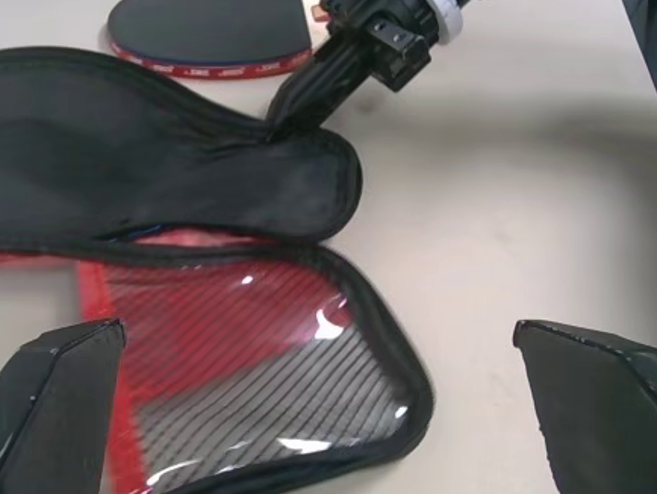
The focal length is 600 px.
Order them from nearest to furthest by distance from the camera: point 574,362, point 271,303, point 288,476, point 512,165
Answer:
point 574,362
point 288,476
point 271,303
point 512,165

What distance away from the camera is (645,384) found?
0.240 ft

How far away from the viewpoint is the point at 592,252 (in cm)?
29.5

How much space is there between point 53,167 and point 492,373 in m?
0.230

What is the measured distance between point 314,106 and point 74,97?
14.4 cm

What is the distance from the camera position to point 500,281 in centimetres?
27.5

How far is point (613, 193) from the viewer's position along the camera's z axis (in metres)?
0.332

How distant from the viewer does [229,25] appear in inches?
17.06

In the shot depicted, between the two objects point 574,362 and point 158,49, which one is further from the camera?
point 158,49

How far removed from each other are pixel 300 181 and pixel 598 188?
6.33 inches

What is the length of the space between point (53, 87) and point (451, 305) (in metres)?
0.266

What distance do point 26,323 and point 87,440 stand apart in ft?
0.567

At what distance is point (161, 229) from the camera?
0.265m

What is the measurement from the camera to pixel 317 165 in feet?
1.027

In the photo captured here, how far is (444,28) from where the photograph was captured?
11.98 inches

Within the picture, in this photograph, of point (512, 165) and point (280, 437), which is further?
point (512, 165)

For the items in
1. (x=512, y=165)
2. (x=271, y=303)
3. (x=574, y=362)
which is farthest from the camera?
(x=512, y=165)

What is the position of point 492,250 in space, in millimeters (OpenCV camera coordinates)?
(77, 2, 290)

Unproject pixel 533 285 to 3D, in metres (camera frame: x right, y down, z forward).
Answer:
(0.091, 0.018, 0.275)

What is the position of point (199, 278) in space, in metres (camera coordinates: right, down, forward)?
(-0.054, 0.013, 0.247)

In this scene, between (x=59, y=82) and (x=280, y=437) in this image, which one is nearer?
(x=280, y=437)

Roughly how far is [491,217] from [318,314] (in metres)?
0.114

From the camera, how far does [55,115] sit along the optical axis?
332 mm
